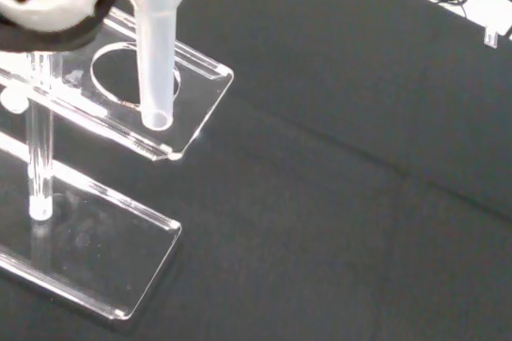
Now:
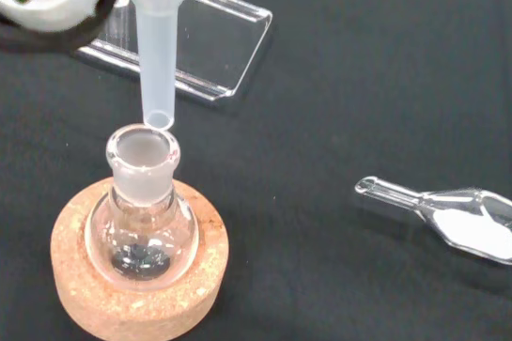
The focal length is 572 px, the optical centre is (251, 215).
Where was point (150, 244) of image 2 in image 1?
out of view
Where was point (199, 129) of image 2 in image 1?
out of view
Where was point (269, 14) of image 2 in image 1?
[179, 227]
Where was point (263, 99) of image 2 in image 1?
[157, 317]
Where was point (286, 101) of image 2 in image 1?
[177, 320]
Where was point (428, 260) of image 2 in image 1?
out of view
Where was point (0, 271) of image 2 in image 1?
out of view
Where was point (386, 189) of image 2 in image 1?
out of view
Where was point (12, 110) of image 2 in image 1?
out of view
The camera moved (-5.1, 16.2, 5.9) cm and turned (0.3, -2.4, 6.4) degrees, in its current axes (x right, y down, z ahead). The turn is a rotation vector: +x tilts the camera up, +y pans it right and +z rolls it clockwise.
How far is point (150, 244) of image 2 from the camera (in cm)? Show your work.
Same point in image 1: out of view, so can't triangulate
Depth ≈ 24.4 cm
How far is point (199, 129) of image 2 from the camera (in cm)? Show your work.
Same point in image 1: out of view, so can't triangulate
Depth ≈ 34.8 cm
